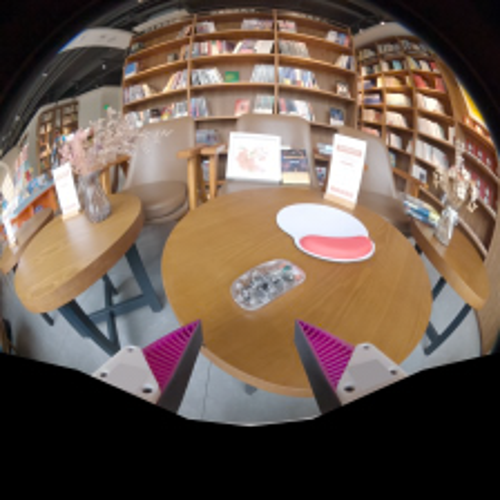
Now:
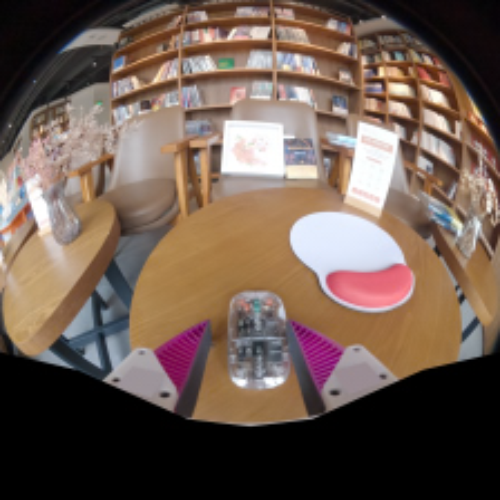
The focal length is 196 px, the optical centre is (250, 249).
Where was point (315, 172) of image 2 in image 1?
[307, 179]
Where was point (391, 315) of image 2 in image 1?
[351, 266]
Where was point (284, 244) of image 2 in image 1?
[272, 221]
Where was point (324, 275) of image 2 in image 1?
[299, 238]
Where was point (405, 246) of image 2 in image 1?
[371, 228]
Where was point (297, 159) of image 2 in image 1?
[292, 167]
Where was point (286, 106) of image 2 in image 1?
[284, 119]
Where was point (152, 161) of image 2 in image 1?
[165, 165]
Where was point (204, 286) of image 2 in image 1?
[215, 242]
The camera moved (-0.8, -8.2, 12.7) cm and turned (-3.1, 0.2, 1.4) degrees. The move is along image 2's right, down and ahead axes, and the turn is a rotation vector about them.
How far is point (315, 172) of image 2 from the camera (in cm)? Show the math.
In image 1: (307, 179)
Lens distortion: too large to triangulate
Depth ~ 85.2 cm
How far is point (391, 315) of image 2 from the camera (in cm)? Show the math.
In image 1: (351, 266)
Lens distortion: too large to triangulate
Depth ~ 20.5 cm
